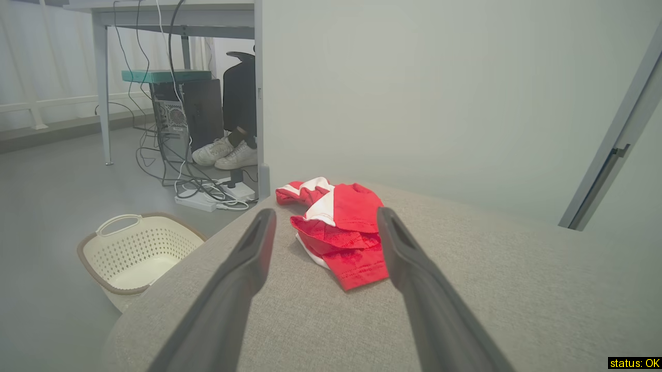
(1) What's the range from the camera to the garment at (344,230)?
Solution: 12.2 inches
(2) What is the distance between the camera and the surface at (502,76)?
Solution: 24.0 inches
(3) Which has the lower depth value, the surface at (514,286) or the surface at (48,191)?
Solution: the surface at (514,286)
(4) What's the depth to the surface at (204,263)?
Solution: 12.2 inches
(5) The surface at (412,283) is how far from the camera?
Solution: 2.9 inches
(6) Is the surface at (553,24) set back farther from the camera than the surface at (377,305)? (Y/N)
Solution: Y
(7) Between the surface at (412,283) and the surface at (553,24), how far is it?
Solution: 30.8 inches
